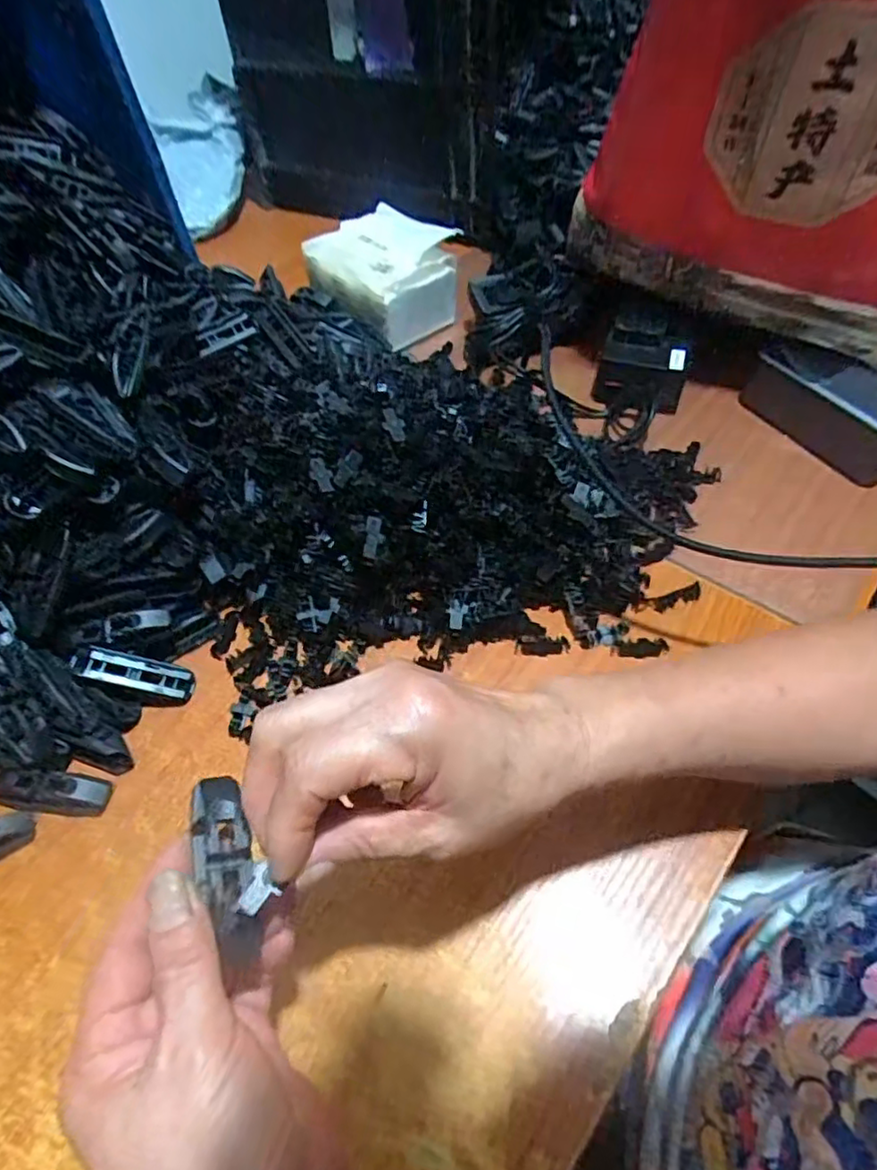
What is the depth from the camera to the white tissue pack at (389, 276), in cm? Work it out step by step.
Edges: (308, 271), (458, 271)
True size across the line of sight ≈ 14.5 cm
Apparent size = 458 - 308 = 150 px
Focal length ≈ 650 px
Distance from the camera = focal length * true size / apparent size = 650 * 14.5 / 150 = 62.8 cm
